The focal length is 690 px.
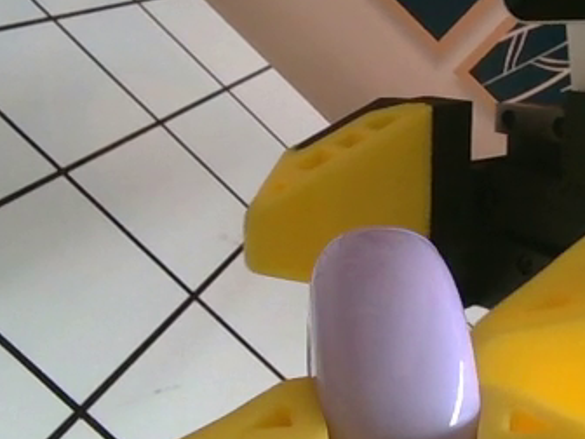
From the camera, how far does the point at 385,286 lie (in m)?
0.084

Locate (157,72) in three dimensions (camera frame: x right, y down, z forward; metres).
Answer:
(-0.098, -0.109, 0.521)

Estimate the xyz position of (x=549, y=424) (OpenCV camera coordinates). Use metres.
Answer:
(0.029, 0.023, 0.076)

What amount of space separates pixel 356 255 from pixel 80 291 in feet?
0.956

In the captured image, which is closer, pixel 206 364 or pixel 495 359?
pixel 495 359

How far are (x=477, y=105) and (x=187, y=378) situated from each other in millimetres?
430

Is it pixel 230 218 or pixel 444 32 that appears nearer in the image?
pixel 230 218

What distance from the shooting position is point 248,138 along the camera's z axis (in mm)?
545

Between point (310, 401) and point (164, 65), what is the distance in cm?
48.1

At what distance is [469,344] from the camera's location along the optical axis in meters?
0.084

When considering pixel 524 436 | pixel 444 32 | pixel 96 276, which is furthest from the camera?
pixel 444 32

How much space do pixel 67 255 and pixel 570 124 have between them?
0.899ft

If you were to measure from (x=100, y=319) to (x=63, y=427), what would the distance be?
6.0 centimetres

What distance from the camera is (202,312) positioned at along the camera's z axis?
1.310 ft

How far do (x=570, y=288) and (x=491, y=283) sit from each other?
0.333 feet

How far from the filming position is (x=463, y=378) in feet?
0.261

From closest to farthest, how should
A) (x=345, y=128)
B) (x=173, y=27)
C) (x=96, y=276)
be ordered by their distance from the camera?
(x=345, y=128) < (x=96, y=276) < (x=173, y=27)

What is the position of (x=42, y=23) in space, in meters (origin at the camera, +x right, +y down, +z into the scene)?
(-0.164, -0.130, 0.475)

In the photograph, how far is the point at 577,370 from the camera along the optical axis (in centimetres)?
9.5

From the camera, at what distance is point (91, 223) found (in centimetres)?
39.0

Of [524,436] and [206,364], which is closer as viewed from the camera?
[524,436]

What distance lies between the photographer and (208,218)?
454 mm

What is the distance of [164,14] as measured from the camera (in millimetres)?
583
